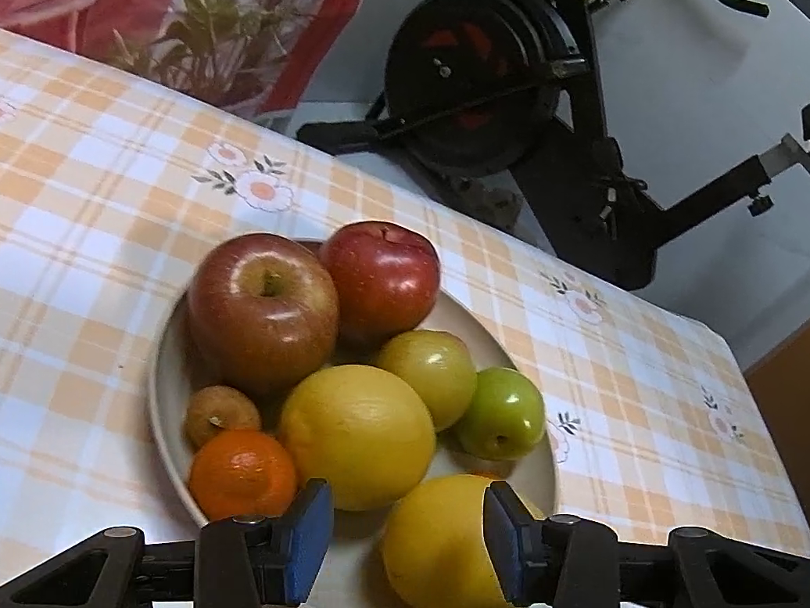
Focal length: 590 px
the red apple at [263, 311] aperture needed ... 58mm.
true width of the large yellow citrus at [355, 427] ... 53mm.
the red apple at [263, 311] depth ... 211mm.
